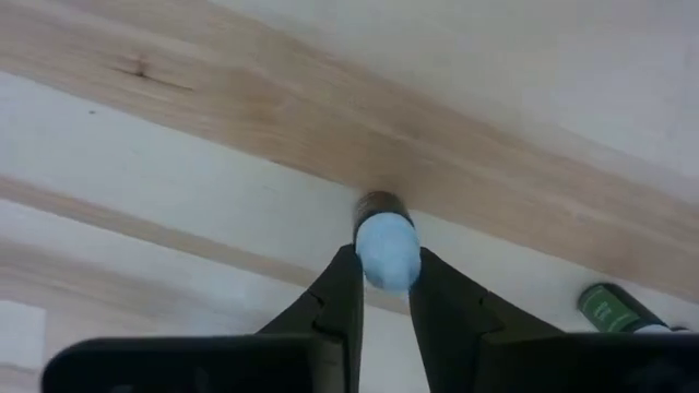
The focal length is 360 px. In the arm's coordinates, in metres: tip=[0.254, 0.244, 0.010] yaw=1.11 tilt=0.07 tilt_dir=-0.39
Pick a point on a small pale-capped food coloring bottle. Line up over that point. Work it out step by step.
Small pale-capped food coloring bottle: pixel (384, 246)
Spot straight below the gripper: (384, 258)
Gap right in the picture ≈ -0.002 m
Gap up in the picture ≈ 0.013 m
Picture right, in the arm's axes = (cos(yaw), sin(yaw)) = (cos(1.11), sin(1.11)) = (0.445, 0.896)
Picture up, in the arm's axes = (-sin(yaw), cos(yaw)) = (-0.896, 0.445)
Move = gap right × picture right + gap up × picture up = -0.002 × (0.445, 0.896) + 0.013 × (-0.896, 0.445) = (-0.013, 0.004) m
New position = tip + move = (0.254, 0.244) + (-0.013, 0.004) = (0.241, 0.248) m
Length of the move = √((-0.013)² + 0.004²) = 0.014 m
Already lined up (within 0.02 m)? 0.014 < 0.02, so yes
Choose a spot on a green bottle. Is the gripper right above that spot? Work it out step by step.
Green bottle: pixel (612, 308)
Spot straight below the gripper: (384, 258)
Gap right in the picture ≈ 0.087 m
Gap up in the picture ≈ -0.029 m
Picture right, in the arm's axes = (cos(yaw), sin(yaw)) = (cos(1.11), sin(1.11)) = (0.445, 0.896)
Picture up, in the arm's axes = (-sin(yaw), cos(yaw)) = (-0.896, 0.445)
Move = gap right × picture right + gap up × picture up = 0.087 × (0.445, 0.896) + (-0.029) × (-0.896, 0.445) = (0.065, 0.065) m
New position = tip + move = (0.254, 0.244) + (0.065, 0.065) = (0.319, 0.309) m
Length of the move = √(0.065² + 0.065²) = 0.092 m
Lined up (within 0.02 m)? 0.092 ≥ 0.02, so no
